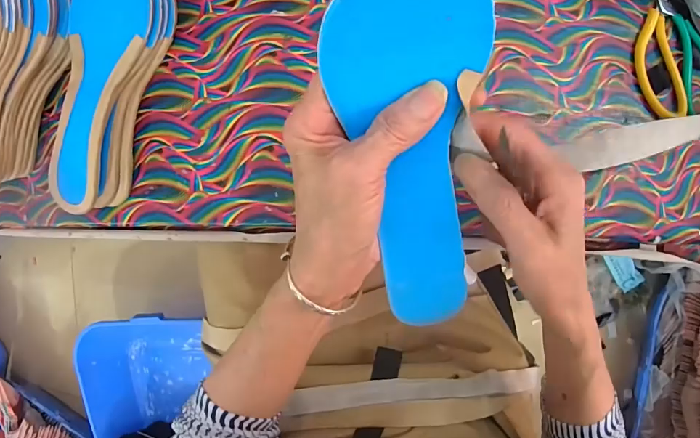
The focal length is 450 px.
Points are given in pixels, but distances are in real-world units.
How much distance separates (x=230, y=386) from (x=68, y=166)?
227mm

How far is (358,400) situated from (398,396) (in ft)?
0.126

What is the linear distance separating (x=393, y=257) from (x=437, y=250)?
0.026 metres

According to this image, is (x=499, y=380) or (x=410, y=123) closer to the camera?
(x=410, y=123)

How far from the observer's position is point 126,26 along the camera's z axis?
0.302 metres

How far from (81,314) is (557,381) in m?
1.234

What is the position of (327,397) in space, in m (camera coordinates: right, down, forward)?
(-0.019, 0.172, 0.410)

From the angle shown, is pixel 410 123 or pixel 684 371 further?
pixel 684 371

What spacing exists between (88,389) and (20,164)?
0.832 m

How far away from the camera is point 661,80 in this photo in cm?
31.4

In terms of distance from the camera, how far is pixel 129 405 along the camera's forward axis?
3.377 feet

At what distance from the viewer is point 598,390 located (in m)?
0.284

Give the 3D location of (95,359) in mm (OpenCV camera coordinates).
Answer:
(-641, 354, 963)

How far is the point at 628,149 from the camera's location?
0.293 m

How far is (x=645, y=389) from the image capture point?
0.796 meters

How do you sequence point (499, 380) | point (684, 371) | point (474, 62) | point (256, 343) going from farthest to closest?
point (684, 371), point (499, 380), point (256, 343), point (474, 62)

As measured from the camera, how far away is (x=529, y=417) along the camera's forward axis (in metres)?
0.434

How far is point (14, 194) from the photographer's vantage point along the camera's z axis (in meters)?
0.373

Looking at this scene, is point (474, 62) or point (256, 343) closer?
point (474, 62)

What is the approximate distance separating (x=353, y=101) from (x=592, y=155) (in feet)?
0.634

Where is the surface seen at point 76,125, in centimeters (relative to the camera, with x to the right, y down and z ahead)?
(-22.6, -8.4, 31.9)

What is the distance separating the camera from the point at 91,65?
320 millimetres

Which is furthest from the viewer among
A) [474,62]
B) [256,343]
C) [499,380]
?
[499,380]
